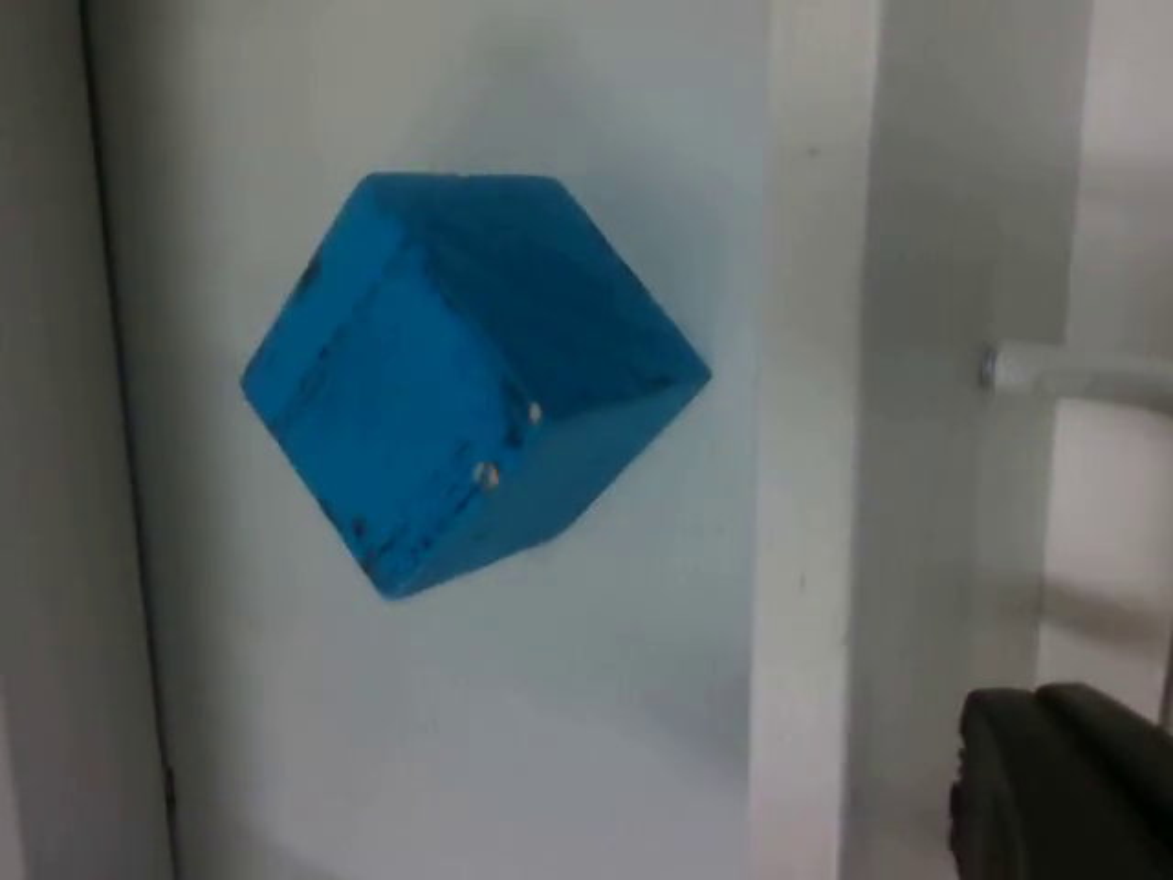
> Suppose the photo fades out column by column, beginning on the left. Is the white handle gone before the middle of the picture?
no
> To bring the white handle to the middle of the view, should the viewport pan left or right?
right
